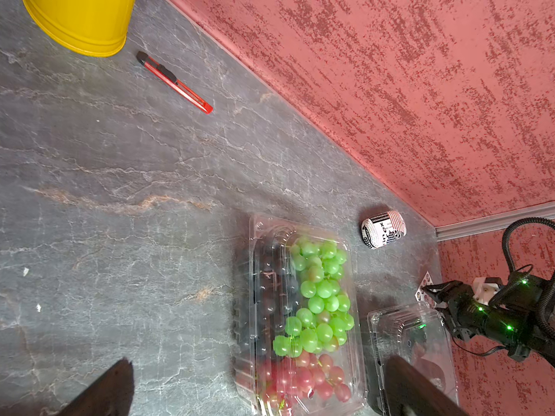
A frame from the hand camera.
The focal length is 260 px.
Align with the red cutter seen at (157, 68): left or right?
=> Left
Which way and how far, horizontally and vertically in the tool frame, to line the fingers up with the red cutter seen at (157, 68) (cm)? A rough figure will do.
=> Left: 13 centimetres, up: 11 centimetres
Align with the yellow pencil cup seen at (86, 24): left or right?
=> Left
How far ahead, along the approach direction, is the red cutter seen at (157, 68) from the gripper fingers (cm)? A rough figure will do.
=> About 30 centimetres
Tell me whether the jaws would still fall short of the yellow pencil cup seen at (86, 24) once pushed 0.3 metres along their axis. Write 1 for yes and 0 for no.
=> 0
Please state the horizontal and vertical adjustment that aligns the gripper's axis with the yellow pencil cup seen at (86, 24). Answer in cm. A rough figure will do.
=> Left: 17 centimetres, up: 14 centimetres
